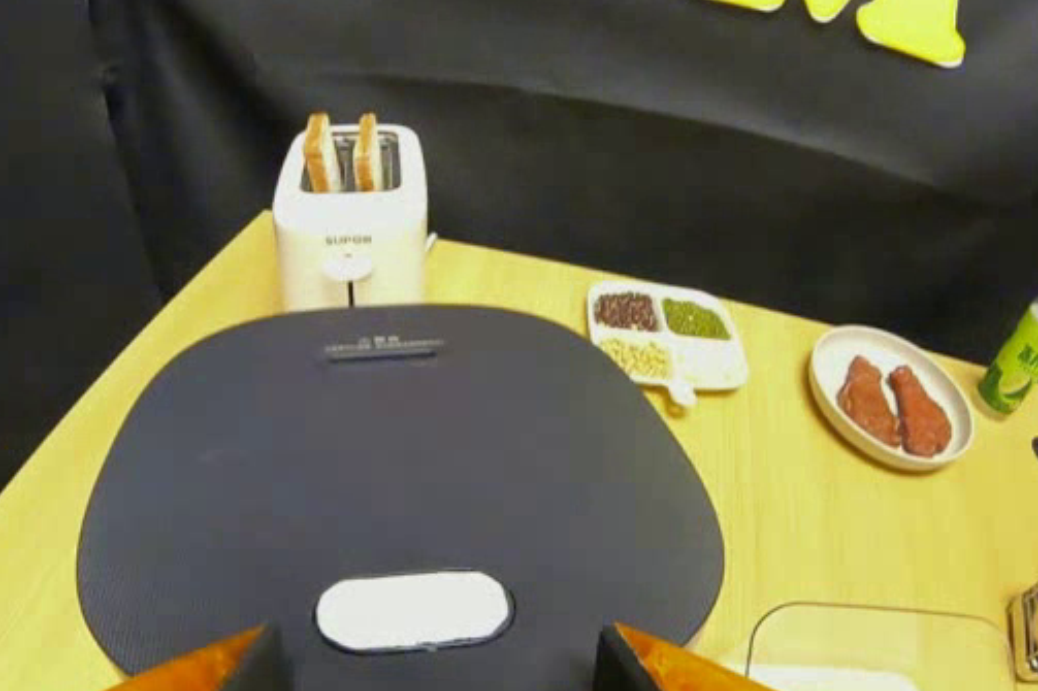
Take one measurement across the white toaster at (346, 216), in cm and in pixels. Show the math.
Physical size ~ 11.1 cm
Edges: (273, 221), (426, 211)
Size in pixels = sqrt((426 - 273)**2 + (221 - 211)**2) = 153 px
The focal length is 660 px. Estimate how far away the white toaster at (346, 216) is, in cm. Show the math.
Depth = focal length * physical size / size in pixels = 660 * 11.1 / 153 = 47.9 cm
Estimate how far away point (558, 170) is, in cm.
74.9
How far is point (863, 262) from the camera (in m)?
0.75
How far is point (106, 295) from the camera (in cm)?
85.5
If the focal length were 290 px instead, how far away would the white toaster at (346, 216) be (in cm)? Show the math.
Depth = focal length * physical size / size in pixels = 290 * 11.1 / 153 = 21.0 cm
